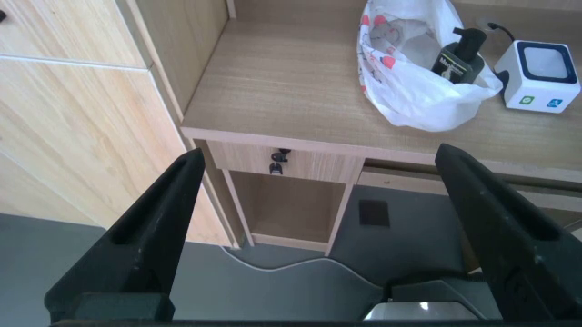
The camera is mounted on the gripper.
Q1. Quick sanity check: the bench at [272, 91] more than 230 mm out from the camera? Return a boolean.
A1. true

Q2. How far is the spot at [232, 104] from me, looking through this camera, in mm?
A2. 520 mm

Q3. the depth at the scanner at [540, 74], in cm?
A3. 49.5 cm

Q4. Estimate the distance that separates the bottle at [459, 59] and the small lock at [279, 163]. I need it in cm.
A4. 33.0 cm

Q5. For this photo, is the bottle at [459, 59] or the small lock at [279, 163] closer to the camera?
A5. the bottle

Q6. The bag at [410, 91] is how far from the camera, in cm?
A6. 45.2 cm

